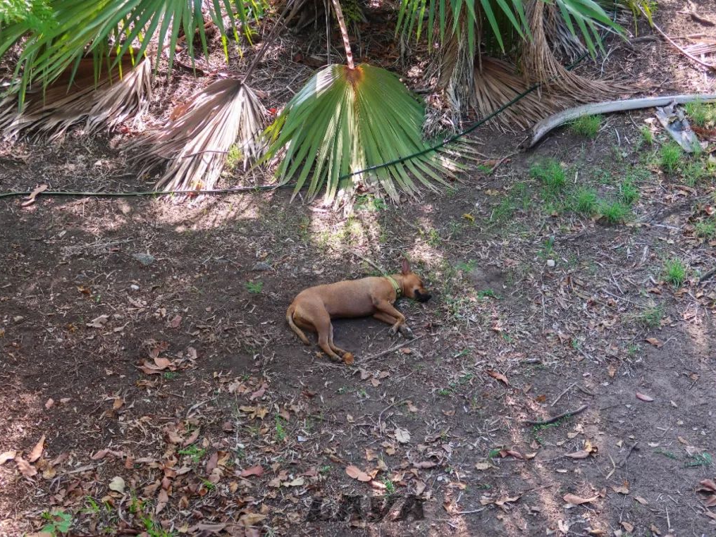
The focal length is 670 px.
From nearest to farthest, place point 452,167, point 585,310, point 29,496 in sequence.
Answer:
point 29,496 < point 585,310 < point 452,167

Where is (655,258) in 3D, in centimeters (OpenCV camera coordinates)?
(242, -8, 543)

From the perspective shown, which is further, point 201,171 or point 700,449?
point 201,171

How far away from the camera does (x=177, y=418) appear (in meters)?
4.39

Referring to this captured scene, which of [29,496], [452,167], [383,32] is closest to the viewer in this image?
[29,496]

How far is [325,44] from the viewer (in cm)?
746

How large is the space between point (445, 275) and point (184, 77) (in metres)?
3.84

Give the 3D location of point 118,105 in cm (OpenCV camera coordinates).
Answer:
(-243, -165, 678)

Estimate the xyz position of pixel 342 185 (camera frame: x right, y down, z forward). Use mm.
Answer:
(-137, -748, 6040)

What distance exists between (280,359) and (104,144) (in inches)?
131

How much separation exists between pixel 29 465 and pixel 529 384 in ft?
10.7

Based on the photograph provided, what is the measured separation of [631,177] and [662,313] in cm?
150

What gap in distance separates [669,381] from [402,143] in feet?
9.85

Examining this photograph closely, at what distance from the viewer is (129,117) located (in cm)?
688

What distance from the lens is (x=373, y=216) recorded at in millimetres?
5976

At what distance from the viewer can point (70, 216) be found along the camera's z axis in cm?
596

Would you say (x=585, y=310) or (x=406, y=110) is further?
(x=406, y=110)

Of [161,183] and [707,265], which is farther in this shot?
[161,183]

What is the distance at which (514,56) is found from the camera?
6584 mm

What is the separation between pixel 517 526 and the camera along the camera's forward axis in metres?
3.89

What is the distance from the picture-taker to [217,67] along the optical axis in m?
7.41

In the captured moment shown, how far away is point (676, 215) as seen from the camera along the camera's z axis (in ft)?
18.7

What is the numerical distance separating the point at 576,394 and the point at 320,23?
504 cm
